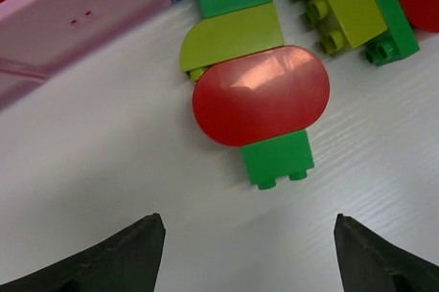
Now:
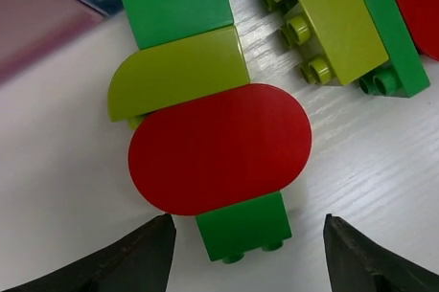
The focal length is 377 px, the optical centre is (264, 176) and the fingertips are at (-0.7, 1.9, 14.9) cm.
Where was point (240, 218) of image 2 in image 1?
[275, 150]
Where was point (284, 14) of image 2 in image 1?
[307, 1]
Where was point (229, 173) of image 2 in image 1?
[268, 113]
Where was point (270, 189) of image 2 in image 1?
[299, 126]
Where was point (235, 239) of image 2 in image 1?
[270, 167]
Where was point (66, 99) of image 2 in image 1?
[141, 64]
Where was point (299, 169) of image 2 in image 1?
[320, 112]
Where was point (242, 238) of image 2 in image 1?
[275, 167]
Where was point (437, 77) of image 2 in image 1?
[425, 45]
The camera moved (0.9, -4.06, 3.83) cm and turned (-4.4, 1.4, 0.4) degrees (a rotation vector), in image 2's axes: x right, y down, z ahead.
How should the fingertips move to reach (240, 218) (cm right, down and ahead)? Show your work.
Same point in image 1: (275, 150)
Lens distortion: small
With the camera's turn undone = (275, 150) rotated by (4.4, -1.4, -0.4) degrees = (266, 121)
Shift in y = 121 - 218 = -97 px
Pixels from centre = 121 - 176 = -55 px
Depth = (focal length · move down - pixels from centre · move ahead) / shift = (377 · (-4.06) - (-55) · 3.83) / (-97) = (-1530.62 - (-210.65)) / (-97) = -1319.97 / (-97) = 13.6 cm
Right of the camera = (x - centre x) · depth / focal length = (240 - 264) · 13.6 / 377 = -0.9 cm
Down from the camera = (y - centre y) · depth / focal length = (218 - 176) · 13.6 / 377 = 1.5 cm
From the fingertips = (right, down, depth) - fingertips = (-0.9, 1.5, 13.6) - (-0.7, 1.9, 14.9) = (-0.2, -0.4, -1.3) cm
Is that point where the fingertips would close? maybe
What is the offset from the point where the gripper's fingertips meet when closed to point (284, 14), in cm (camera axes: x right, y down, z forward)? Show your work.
Same point in image 1: (307, 1)
Lens distortion: small
With the camera's turn undone = (307, 1) rotated by (4.4, -1.4, -0.4) degrees = (298, -35)
Shift in y = -35 - 14 = -49 px
Pixels from centre = -35 - 176 = -211 px
Depth = (focal length · move down - pixels from centre · move ahead) / shift = (377 · (-4.06) - (-211) · 3.83) / (-49) = (-1530.62 - (-808.13)) / (-49) = -722.49 / (-49) = 14.7 cm
Right of the camera = (x - centre x) · depth / focal length = (284 - 264) · 14.7 / 377 = 0.8 cm
Down from the camera = (y - centre y) · depth / focal length = (14 - 176) · 14.7 / 377 = -6.3 cm
From the fingertips = (right, down, depth) - fingertips = (0.8, -6.3, 14.7) - (-0.7, 1.9, 14.9) = (1.5, -8.2, -0.2) cm
Is that point where the fingertips would close? no
